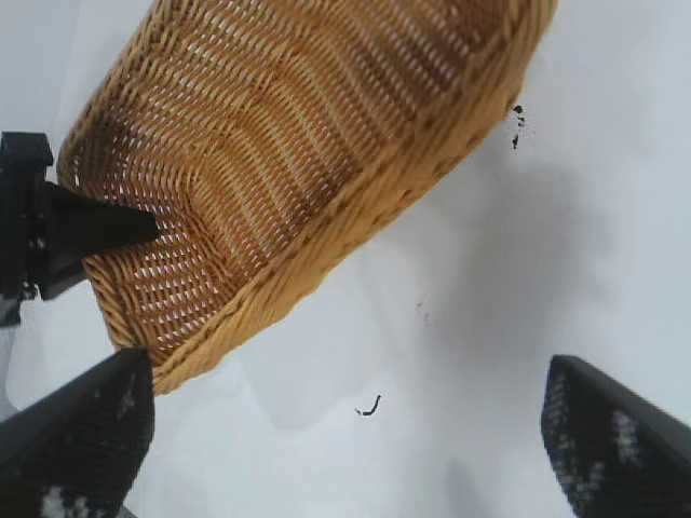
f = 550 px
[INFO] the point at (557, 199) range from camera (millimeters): 313
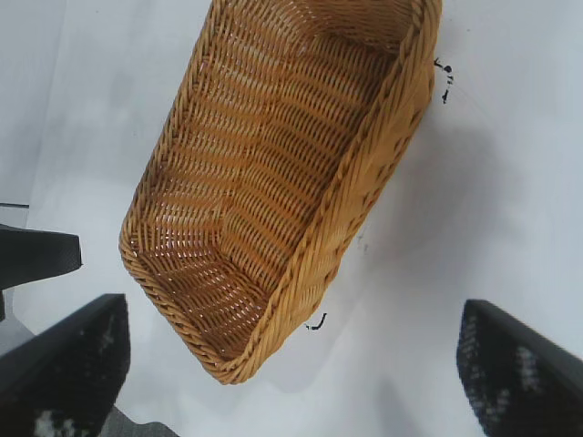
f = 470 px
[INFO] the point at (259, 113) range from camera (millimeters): 417
